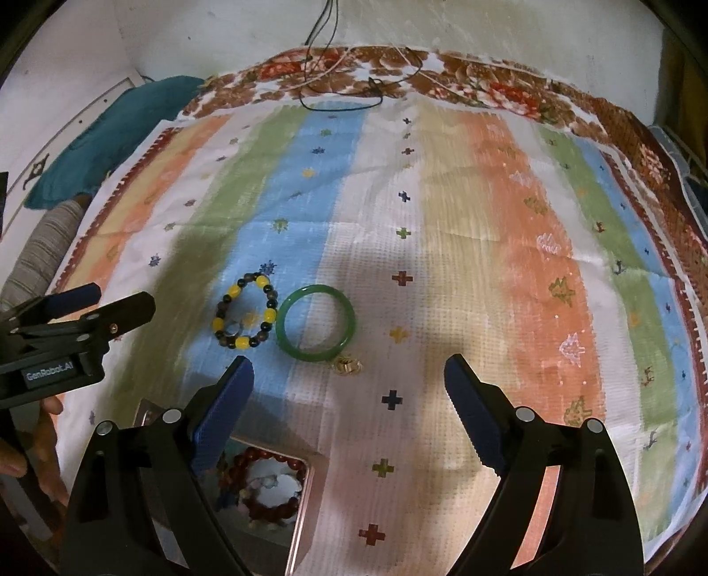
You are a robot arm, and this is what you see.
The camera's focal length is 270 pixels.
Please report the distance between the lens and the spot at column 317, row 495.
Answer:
About 15.8 cm
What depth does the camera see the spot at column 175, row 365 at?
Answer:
About 22.5 cm
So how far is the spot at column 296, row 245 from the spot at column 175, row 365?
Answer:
About 18.5 cm
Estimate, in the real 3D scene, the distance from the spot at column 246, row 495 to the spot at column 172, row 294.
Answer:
About 23.1 cm
